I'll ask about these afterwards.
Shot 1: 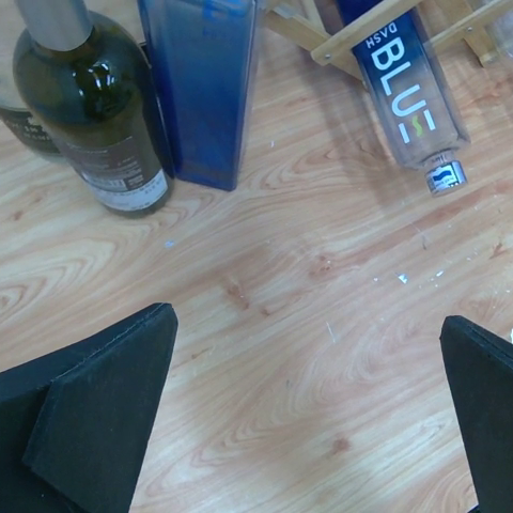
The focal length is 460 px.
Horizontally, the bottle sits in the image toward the left.
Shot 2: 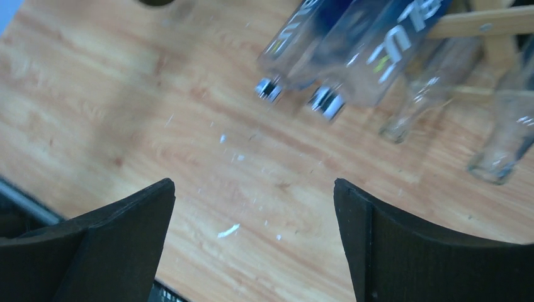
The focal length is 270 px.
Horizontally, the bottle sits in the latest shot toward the right.
